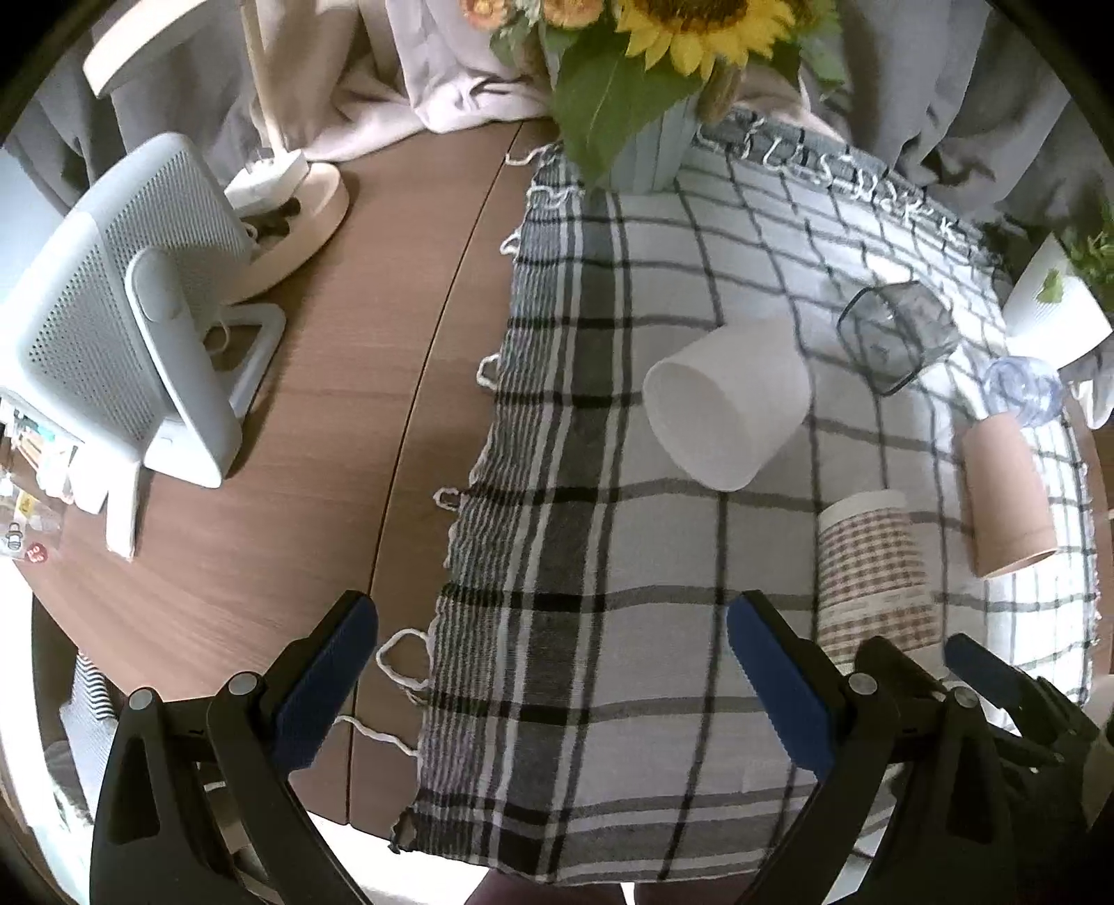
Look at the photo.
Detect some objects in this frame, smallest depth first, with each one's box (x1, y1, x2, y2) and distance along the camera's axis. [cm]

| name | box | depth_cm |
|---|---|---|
| checkered paper cup | [817, 490, 943, 675] | 14.7 |
| white plastic cup | [643, 318, 811, 491] | 16.8 |
| plaid tablecloth | [408, 112, 1095, 883] | 17.8 |
| gray flower vase | [545, 49, 700, 194] | 26.9 |

